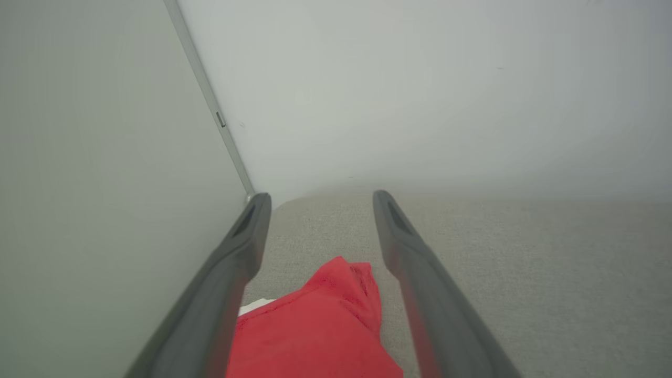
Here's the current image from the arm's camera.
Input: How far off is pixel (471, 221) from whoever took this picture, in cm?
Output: Pixel (471, 221) sits about 38cm away.
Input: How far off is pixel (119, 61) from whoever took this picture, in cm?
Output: Pixel (119, 61) sits about 37cm away.
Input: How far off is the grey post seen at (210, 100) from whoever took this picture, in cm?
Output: The grey post seen at (210, 100) sits about 54cm away.
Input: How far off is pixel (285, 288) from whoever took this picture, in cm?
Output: Pixel (285, 288) sits about 32cm away.
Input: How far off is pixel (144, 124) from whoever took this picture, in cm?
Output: Pixel (144, 124) sits about 40cm away.
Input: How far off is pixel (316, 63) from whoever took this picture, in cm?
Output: Pixel (316, 63) sits about 49cm away.
